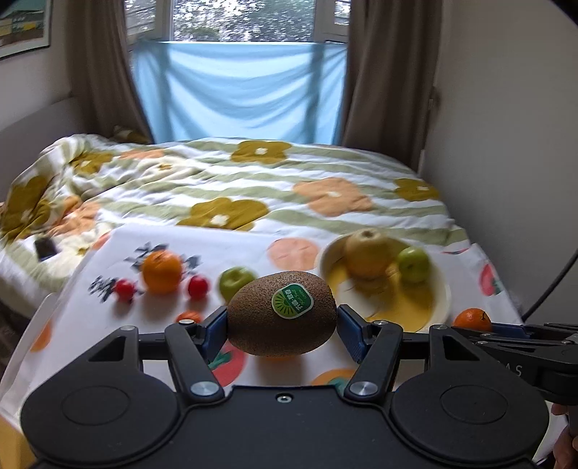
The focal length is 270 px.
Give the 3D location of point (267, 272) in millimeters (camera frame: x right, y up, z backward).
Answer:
(-24, -31, -390)

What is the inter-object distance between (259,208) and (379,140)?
0.993 metres

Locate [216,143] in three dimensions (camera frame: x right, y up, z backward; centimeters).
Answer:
(-34.3, 53.8, -125.2)

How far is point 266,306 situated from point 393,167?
1300 mm

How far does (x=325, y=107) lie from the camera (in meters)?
1.463

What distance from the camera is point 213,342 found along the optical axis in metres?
0.111

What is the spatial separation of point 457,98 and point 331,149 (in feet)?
2.355

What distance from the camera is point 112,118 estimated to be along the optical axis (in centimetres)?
137.0

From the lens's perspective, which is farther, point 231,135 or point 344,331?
point 231,135

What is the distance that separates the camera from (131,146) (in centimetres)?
122.0

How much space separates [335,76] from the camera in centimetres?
132.9

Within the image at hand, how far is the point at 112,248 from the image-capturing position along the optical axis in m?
0.403

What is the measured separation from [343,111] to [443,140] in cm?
59.0

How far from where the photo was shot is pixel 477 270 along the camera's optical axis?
39.7 cm

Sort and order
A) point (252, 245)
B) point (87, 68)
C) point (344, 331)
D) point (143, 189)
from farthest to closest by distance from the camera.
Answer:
point (87, 68) → point (143, 189) → point (252, 245) → point (344, 331)

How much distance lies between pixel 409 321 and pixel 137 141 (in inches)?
69.09

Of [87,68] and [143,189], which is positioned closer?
[143,189]

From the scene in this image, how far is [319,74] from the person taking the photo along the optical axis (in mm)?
1328

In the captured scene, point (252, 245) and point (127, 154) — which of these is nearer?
point (252, 245)

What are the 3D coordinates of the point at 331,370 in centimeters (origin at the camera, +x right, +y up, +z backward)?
(5.2, -13.4, -27.7)

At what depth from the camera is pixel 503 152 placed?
716mm

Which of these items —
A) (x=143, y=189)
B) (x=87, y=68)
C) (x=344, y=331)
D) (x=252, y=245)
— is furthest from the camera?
(x=87, y=68)

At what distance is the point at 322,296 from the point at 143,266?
0.915ft
